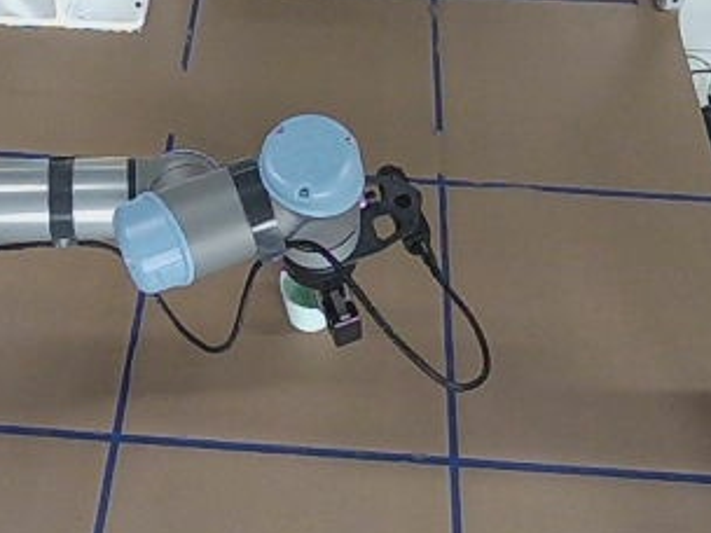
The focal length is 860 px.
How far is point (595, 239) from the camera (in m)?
1.187
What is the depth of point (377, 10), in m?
1.444
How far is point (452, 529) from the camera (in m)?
0.964
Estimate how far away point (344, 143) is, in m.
0.639
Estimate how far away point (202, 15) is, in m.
1.430
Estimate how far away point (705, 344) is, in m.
1.093
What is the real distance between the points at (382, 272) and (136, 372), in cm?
34.5
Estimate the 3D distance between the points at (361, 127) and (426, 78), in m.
0.146
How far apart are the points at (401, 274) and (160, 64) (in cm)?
51.9
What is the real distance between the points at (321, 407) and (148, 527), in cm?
24.1
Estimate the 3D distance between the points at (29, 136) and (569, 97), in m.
0.825
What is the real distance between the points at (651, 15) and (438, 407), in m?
0.796
